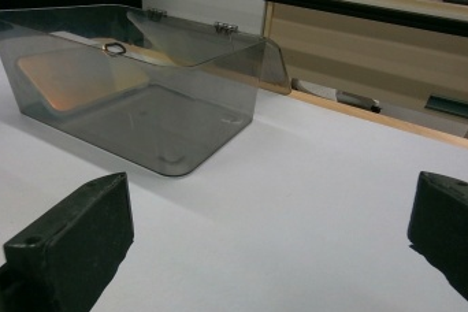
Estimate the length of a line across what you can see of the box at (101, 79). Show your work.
True size ≈ 25.6 cm
Endpoints: (1, 59), (253, 111)
Apparent size = sqrt((253 - 1)^2 + (111 - 59)^2) = 257 px
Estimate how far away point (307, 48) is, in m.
1.391
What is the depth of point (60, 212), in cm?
6.7
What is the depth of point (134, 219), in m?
0.216
